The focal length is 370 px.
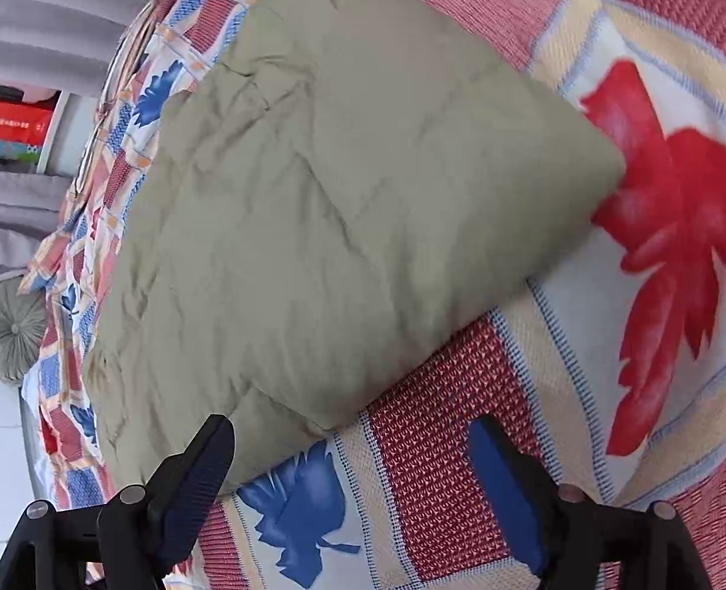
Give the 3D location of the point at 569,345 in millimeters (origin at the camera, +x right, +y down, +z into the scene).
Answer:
(80, 18, 125)

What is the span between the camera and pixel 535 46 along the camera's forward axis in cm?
13.3

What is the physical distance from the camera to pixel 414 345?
150mm

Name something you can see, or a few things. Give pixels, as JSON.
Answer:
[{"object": "bedspread", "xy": [687, 336]}, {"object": "red box", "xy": [4, 122]}, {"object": "round grey cushion", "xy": [7, 330]}]

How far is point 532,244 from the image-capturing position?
12.2cm

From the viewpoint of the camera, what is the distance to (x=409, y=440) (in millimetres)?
179

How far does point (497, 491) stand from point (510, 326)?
0.255 ft

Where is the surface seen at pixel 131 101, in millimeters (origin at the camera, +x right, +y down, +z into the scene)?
(-449, -396, 543)

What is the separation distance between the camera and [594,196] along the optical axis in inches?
4.20

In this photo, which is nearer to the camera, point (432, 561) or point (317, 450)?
point (432, 561)

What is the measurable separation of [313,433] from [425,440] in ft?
0.20

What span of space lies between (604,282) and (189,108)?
323 mm

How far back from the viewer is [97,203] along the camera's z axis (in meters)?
0.58

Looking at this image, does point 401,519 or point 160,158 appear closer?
point 401,519

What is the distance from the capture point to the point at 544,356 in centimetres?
13.2

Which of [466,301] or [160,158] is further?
[160,158]

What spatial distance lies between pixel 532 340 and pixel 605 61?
0.13 m

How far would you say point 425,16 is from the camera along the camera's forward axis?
143 millimetres
